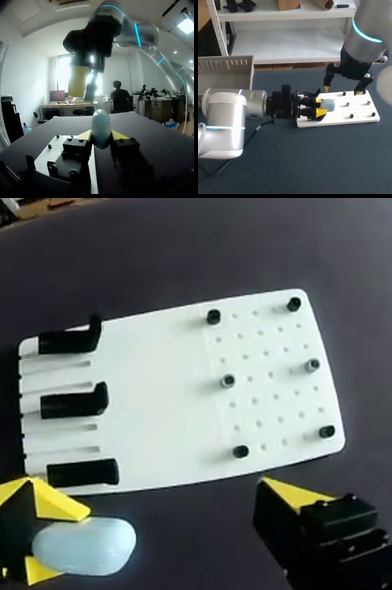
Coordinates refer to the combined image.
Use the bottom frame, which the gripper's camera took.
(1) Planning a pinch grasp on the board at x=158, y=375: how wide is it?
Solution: 16 centimeters
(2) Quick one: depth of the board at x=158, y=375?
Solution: 27 centimeters
